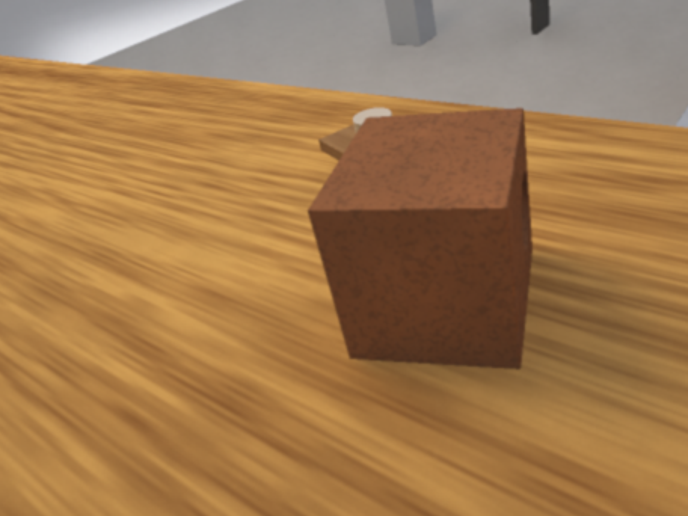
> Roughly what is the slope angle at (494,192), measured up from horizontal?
0 deg
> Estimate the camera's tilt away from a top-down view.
56 deg
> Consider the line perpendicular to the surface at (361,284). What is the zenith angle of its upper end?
90 deg
